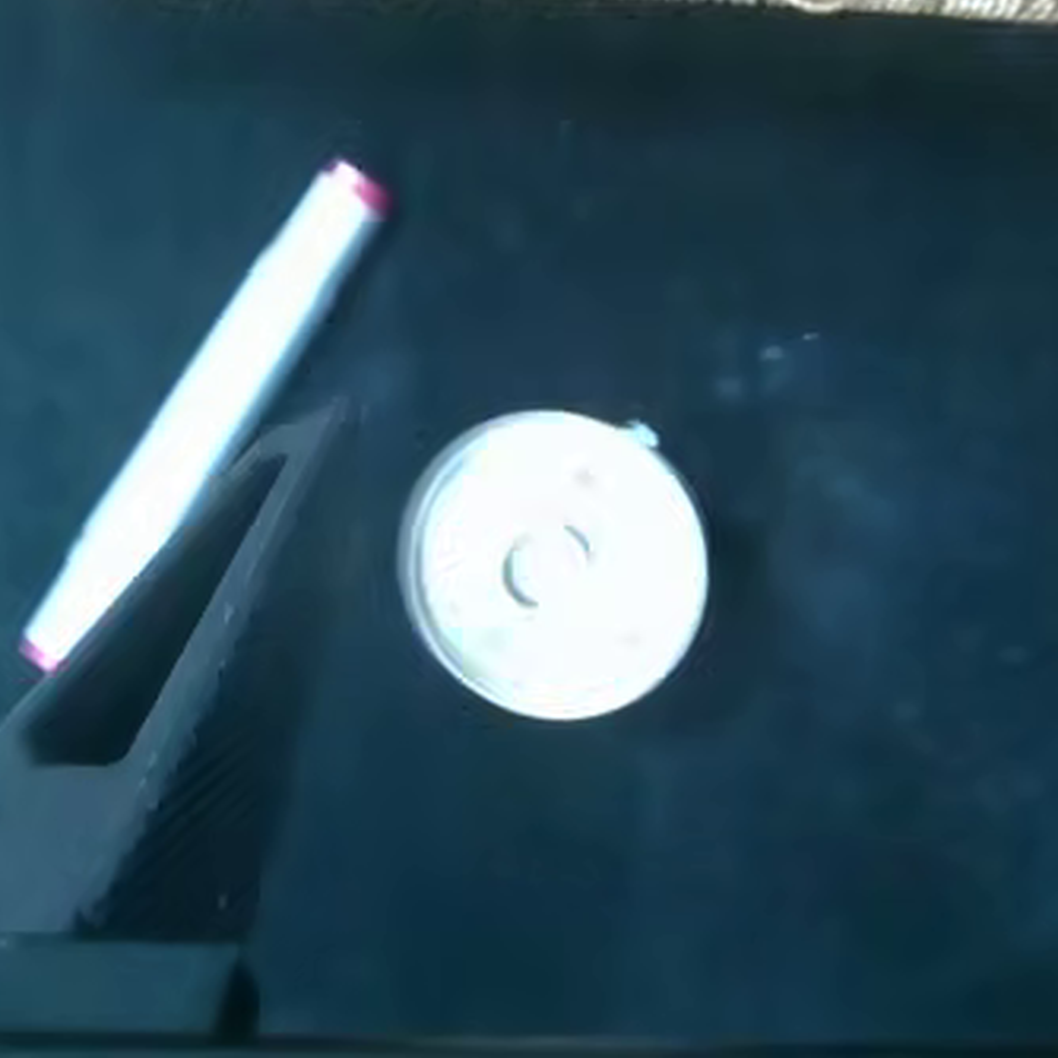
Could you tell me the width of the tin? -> 0.068 m
